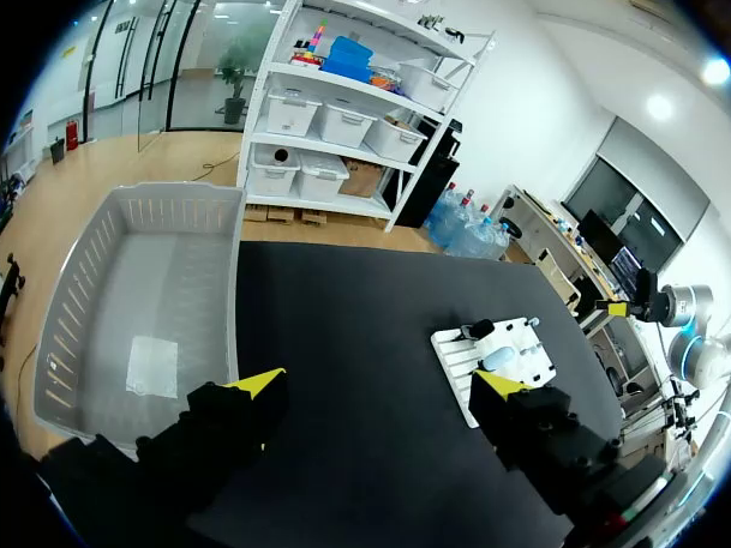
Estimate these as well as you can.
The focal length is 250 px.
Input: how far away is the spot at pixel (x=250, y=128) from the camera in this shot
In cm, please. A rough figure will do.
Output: about 110 centimetres
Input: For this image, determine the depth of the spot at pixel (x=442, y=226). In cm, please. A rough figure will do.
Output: about 204 centimetres
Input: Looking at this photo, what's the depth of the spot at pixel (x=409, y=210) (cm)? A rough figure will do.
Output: about 200 centimetres
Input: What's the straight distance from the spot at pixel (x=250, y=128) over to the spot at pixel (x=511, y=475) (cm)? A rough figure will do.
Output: about 162 centimetres
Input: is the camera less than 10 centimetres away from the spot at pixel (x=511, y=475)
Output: no
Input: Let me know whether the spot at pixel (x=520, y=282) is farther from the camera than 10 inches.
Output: yes
